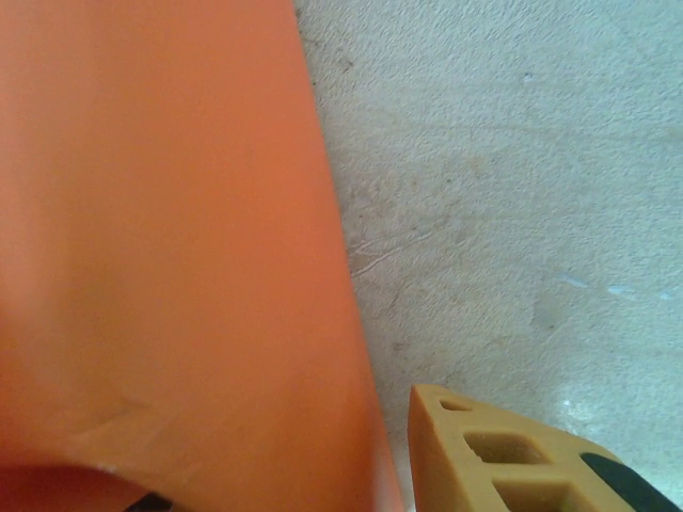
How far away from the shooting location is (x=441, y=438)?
0.069 metres

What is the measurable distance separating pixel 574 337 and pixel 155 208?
0.325 feet

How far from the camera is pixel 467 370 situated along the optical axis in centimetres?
9.9

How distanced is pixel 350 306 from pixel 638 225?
0.209 feet

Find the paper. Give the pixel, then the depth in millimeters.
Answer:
[160, 235], 98 millimeters

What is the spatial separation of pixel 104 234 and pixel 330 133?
0.192 ft

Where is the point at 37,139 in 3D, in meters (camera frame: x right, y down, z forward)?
(-0.071, -0.027, 0.099)

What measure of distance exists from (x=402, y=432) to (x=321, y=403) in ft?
0.080

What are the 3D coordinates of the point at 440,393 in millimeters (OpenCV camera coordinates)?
(21, 29, 86)

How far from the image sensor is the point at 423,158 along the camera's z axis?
0.094 meters

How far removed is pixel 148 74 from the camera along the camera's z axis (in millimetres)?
96

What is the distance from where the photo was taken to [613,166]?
0.277ft

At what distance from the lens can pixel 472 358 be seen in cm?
9.8

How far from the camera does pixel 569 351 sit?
3.63 inches

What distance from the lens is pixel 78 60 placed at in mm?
97
